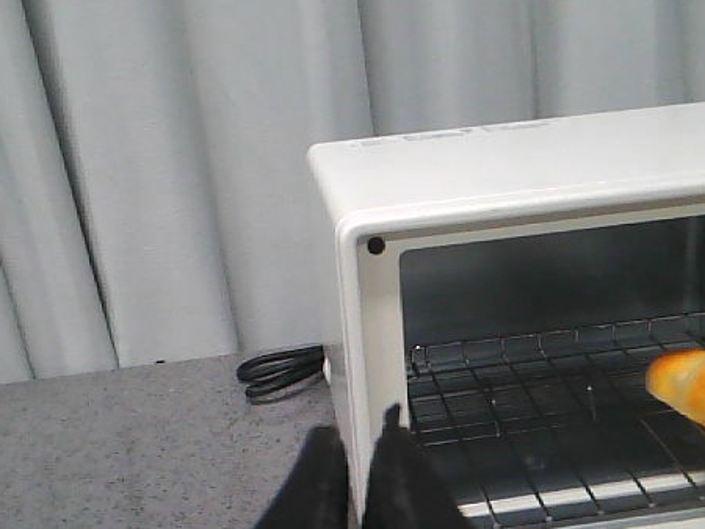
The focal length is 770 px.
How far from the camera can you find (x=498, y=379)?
0.53 m

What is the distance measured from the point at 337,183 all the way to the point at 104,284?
34.7cm

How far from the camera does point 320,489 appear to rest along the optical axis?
9.0 centimetres

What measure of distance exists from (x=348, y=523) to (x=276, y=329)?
630 mm

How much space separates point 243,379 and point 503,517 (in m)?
0.29

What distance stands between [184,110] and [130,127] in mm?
45

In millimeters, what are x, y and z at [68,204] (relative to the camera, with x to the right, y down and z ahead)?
(-232, -49, 635)

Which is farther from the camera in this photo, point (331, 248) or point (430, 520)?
point (331, 248)

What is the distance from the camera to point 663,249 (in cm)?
51.5

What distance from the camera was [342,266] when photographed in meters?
0.32

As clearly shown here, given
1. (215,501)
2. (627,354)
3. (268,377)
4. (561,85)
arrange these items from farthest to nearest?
(561,85)
(268,377)
(627,354)
(215,501)

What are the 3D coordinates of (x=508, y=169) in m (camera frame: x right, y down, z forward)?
(0.077, -0.047, 0.380)

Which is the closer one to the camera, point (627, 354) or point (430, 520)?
point (430, 520)

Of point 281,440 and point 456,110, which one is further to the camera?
point 456,110

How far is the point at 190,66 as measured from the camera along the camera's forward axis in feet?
2.08

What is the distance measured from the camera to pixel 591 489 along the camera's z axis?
0.39 meters

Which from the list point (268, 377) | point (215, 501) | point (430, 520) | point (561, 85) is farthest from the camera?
point (561, 85)

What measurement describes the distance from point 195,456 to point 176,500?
0.162 ft

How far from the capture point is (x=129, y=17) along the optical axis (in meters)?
0.59

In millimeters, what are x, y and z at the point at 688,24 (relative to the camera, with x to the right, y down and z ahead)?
(297, -212, 685)

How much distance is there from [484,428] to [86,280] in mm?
363

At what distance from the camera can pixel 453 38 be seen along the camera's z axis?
622 millimetres

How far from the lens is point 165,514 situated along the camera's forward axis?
1.562 ft
